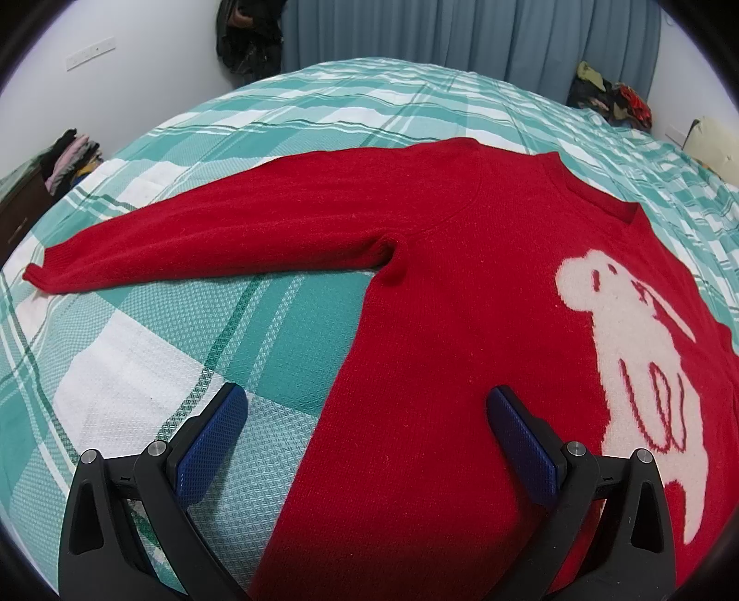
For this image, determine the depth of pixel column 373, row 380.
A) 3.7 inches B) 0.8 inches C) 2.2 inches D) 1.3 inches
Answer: A
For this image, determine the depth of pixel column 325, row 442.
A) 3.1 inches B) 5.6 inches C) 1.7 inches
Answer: A
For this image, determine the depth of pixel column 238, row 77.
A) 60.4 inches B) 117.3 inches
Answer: A
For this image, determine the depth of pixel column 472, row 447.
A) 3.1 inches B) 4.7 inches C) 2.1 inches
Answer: A
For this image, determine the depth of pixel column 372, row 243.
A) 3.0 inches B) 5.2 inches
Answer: B
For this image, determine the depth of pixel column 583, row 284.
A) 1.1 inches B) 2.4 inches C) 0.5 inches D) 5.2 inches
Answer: D
